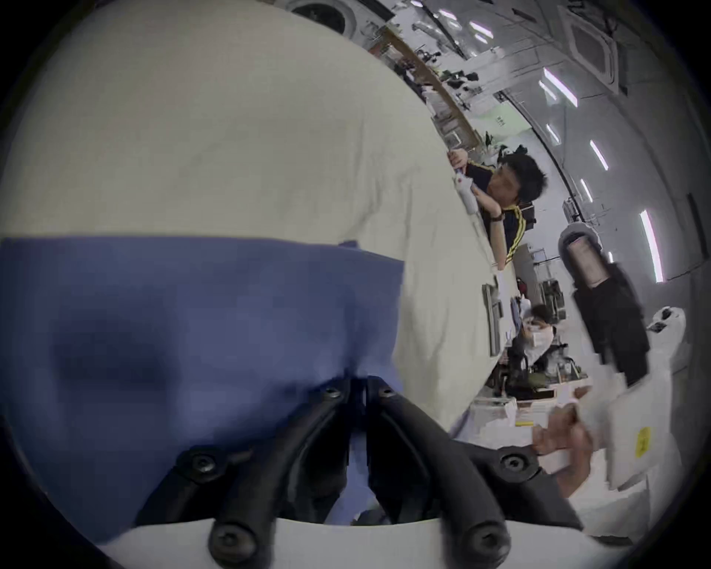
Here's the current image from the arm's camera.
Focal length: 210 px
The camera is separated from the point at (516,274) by 269.6cm.
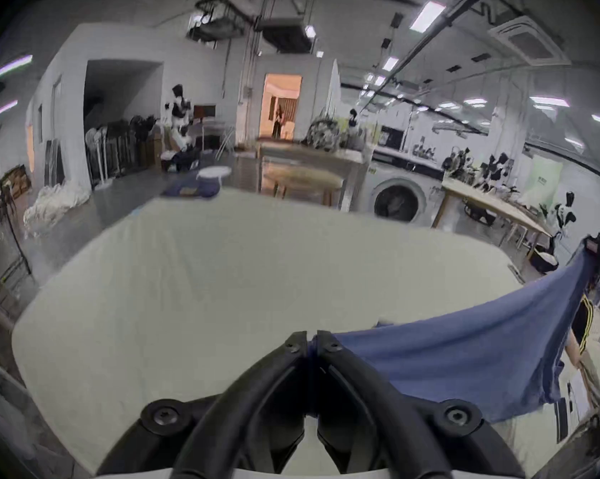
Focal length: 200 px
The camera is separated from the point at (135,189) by 248.0cm.
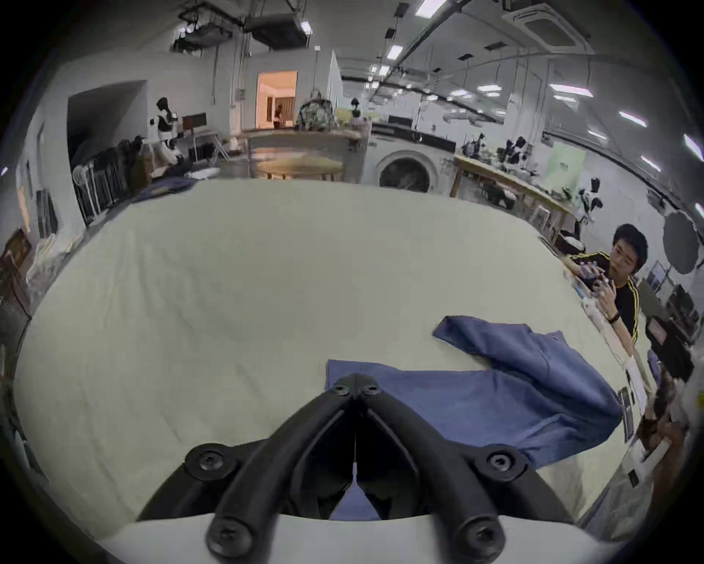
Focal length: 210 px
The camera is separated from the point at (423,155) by 113.2cm.
